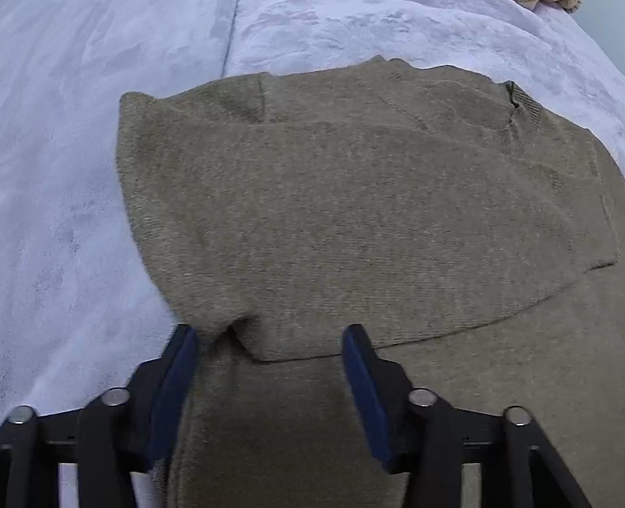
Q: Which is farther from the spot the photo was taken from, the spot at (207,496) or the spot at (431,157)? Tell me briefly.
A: the spot at (431,157)
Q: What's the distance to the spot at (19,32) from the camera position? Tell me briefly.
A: About 20.2 cm from the camera.
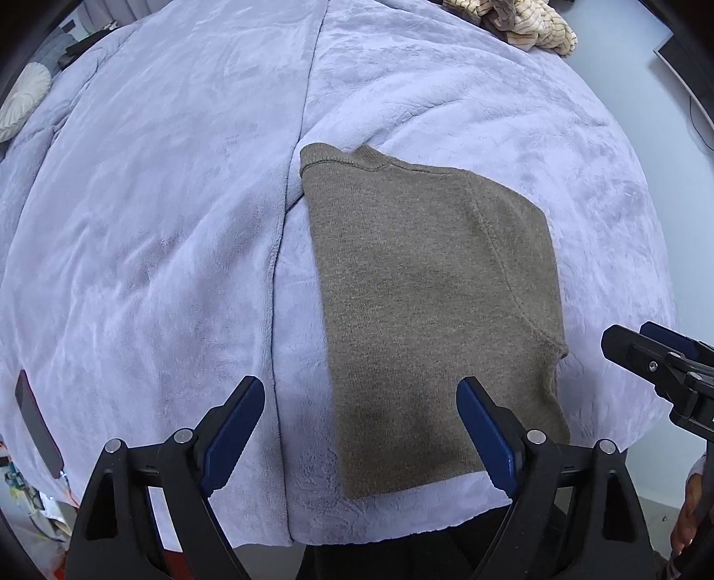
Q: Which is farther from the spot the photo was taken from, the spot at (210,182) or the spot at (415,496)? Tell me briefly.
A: the spot at (210,182)
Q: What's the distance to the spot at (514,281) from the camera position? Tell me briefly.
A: About 21.4 cm from the camera.
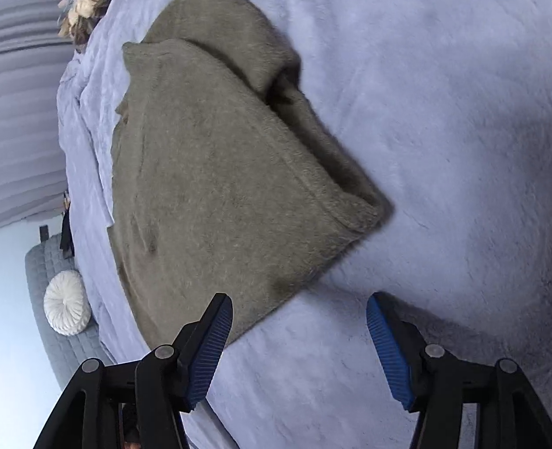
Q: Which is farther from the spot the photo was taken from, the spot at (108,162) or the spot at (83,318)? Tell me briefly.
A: the spot at (83,318)
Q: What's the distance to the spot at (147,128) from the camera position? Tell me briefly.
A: About 22.7 cm from the camera.
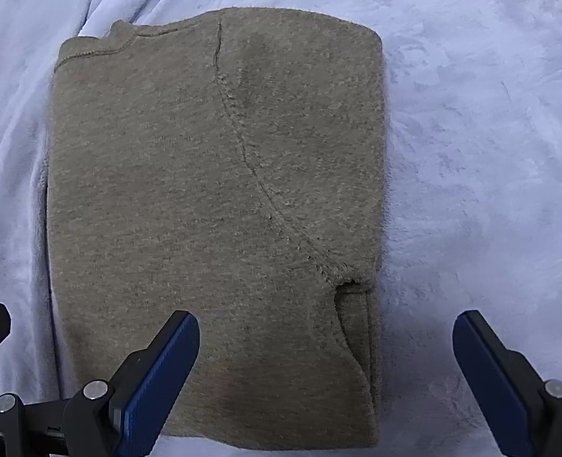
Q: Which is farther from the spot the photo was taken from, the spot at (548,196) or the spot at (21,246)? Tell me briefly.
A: the spot at (21,246)
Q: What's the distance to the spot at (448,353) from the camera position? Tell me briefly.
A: About 17.6 cm from the camera.
